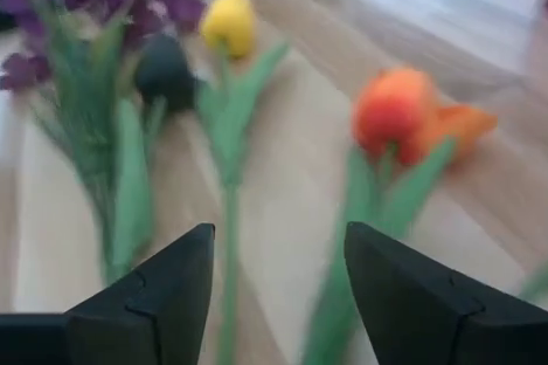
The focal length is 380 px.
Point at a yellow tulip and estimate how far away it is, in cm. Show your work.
Pixel: (228, 21)
Endpoints: (200, 23), (254, 23)
Size in pixels = 254 − 200 = 54 px
Real size ≈ 3.3 cm
Distance = focal length × real size ÷ size in pixels = 380 × 3.3 ÷ 54 = 23.2 cm
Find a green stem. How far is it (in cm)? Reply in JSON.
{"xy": [226, 346], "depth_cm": 12.6}
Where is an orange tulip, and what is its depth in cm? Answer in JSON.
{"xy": [400, 117], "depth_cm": 14.9}
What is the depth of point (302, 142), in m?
0.186
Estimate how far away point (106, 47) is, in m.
0.236
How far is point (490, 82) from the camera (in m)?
0.194
